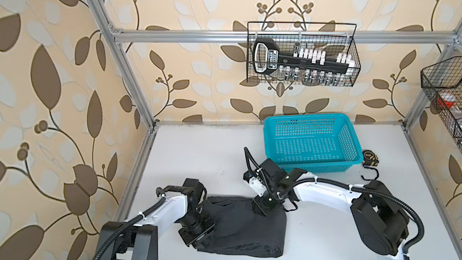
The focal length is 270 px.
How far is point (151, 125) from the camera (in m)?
1.25
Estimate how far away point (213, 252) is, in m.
0.86
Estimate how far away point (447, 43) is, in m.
0.95
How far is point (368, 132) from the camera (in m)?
1.23
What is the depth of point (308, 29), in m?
0.93
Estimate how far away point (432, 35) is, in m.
0.94
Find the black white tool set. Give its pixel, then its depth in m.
(267, 58), 0.866 m
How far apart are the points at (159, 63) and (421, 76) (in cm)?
93.2
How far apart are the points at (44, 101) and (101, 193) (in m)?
0.35
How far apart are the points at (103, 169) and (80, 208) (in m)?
0.15
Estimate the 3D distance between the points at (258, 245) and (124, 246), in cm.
41.8
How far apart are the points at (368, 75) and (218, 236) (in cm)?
82.4
